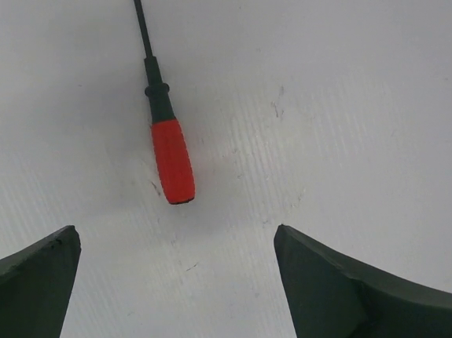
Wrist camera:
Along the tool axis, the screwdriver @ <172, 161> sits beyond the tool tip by 0.072 m.
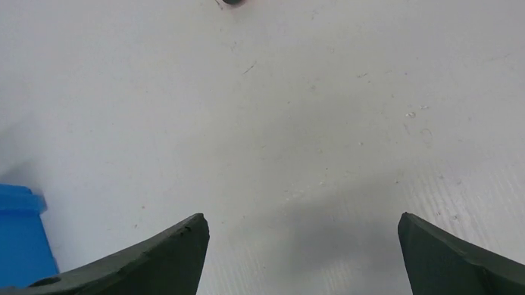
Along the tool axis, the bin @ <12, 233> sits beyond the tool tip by 0.054 m.
